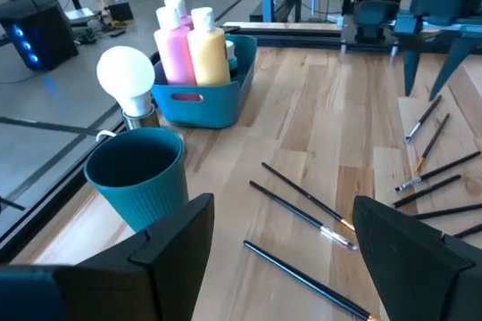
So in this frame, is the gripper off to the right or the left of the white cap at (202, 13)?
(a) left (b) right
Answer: b
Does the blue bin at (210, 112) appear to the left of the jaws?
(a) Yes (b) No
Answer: a
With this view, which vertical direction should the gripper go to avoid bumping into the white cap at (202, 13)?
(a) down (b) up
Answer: a
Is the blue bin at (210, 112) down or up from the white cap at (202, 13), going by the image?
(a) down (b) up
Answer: a
